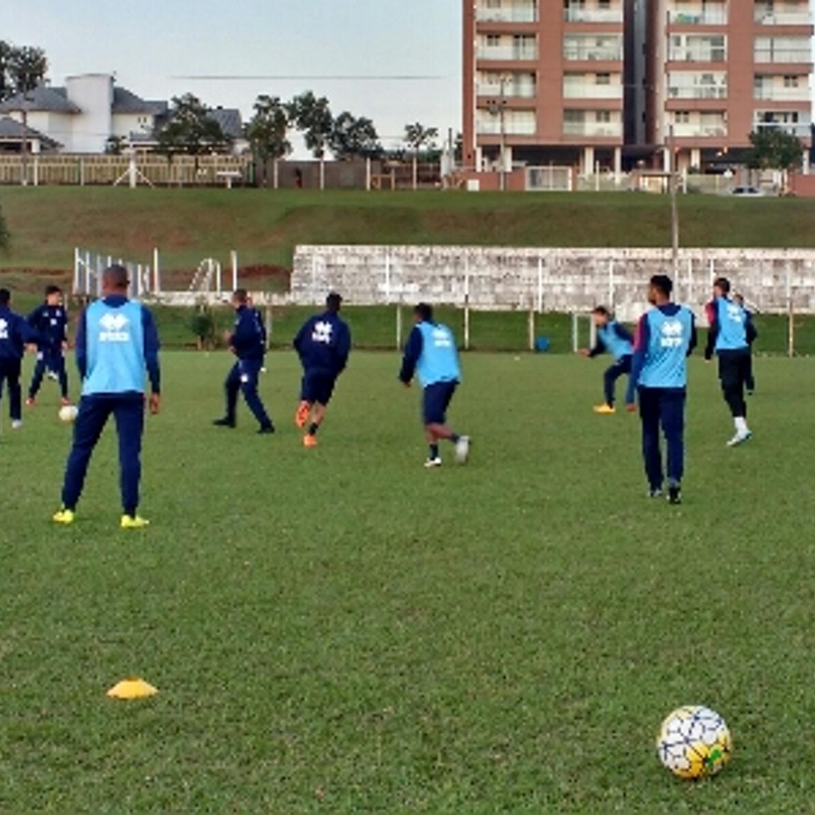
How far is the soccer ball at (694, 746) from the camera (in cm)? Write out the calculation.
Endpoints: (656, 742), (733, 742)
Actual size ≈ 30.8 cm
Apparent size = 733 - 656 = 77 px
Focal length ≈ 1630 px
Depth = focal length * actual size / apparent size = 1630 * 30.8 / 77 = 652.0 cm
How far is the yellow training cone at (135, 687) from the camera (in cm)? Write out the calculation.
Endpoints: (106, 694), (157, 687)
Actual size ≈ 24.7 cm
Apparent size = sqrt((157 - 106)^2 + (694 - 687)^2) = 51 px
Depth = focal length * actual size / apparent size = 1630 * 24.7 / 51 = 789.4 cm
